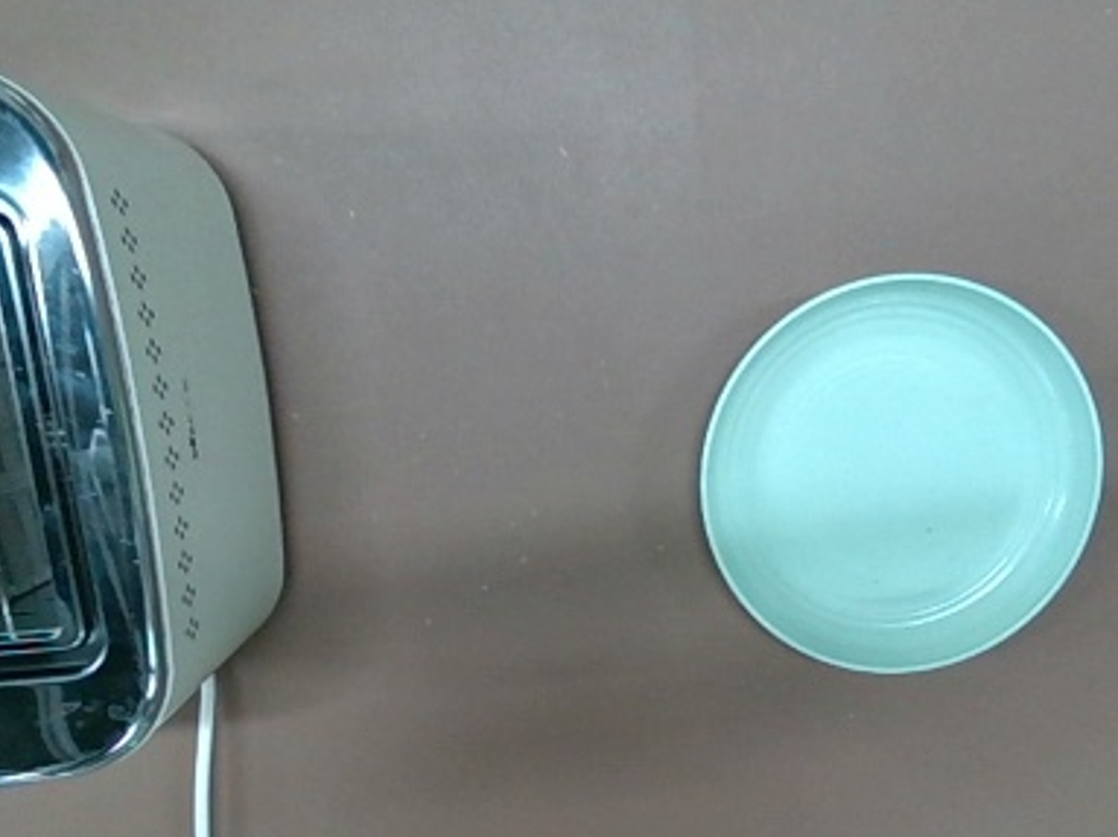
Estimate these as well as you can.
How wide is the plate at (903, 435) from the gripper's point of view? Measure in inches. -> about 7.9 inches
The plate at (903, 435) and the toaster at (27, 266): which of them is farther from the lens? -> the plate
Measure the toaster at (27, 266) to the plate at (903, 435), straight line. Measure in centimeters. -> about 39.1 centimeters
